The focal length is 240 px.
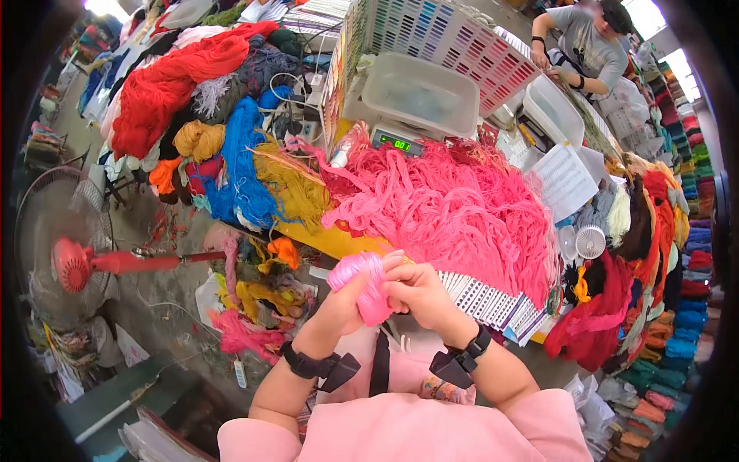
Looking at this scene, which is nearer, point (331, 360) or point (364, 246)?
point (331, 360)

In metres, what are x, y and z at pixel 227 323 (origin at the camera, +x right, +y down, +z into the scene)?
(-0.757, 0.492, 1.030)

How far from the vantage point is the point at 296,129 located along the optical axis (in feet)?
1.771

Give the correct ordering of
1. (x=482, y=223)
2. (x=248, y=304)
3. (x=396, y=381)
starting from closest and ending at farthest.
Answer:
(x=396, y=381)
(x=482, y=223)
(x=248, y=304)

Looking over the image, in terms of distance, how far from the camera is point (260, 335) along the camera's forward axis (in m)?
1.066

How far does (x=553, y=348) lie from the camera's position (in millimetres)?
600

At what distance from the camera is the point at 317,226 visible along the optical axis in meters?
0.579

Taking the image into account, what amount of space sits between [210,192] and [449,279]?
68.8 cm

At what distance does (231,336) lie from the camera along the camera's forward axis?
1.026 meters

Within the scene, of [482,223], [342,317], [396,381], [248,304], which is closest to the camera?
[342,317]

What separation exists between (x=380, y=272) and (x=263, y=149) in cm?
42.9

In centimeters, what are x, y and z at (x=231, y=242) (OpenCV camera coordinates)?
(-67.9, 5.2, 102.2)

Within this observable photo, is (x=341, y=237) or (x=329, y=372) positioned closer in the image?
(x=329, y=372)

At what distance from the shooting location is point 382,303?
29.1cm

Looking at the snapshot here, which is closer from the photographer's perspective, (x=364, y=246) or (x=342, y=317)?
(x=342, y=317)

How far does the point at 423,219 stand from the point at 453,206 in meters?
0.079

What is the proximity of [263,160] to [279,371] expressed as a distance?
453mm

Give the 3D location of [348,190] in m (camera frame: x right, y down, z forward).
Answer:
(-0.054, -0.102, 0.585)

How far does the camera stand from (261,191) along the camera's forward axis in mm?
528

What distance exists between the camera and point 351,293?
26.1cm

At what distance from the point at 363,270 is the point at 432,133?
44.3 cm

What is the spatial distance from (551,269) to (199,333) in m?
1.732

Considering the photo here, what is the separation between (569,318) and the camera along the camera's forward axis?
0.631 m
